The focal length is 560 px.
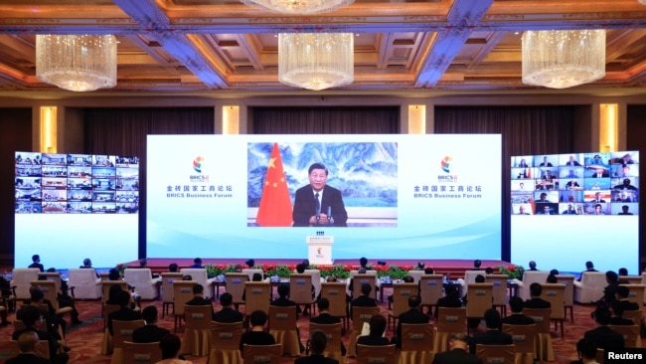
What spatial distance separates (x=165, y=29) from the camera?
9.45 metres

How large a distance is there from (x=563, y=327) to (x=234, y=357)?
497cm

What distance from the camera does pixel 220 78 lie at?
43.8 feet

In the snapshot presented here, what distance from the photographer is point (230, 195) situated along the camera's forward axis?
46.7 ft

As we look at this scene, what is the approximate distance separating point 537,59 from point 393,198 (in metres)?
5.67

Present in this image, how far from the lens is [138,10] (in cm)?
848

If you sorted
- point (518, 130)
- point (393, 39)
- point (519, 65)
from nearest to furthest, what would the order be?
1. point (393, 39)
2. point (519, 65)
3. point (518, 130)

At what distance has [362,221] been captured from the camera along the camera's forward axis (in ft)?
46.1

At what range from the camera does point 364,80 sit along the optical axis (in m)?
14.1

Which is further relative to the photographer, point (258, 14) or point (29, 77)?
point (29, 77)

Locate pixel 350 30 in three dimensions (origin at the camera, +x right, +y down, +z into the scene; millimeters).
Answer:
(461, -2554, 9398)

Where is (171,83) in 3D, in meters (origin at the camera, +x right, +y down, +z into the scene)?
(-3.91, -2.55, 14.38)

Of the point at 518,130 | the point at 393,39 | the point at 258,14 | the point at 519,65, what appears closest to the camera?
the point at 258,14

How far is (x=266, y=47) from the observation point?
1280 centimetres

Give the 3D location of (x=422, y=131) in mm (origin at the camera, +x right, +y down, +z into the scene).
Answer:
(2691, -1352, 15023)

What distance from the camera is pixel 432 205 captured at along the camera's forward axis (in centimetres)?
1398

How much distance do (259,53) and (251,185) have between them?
3346 mm

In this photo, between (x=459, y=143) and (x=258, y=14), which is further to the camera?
(x=459, y=143)

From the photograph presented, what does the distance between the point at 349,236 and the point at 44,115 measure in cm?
900

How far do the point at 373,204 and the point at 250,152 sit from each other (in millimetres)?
3380

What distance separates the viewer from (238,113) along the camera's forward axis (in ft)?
50.2

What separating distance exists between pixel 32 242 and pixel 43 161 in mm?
1980
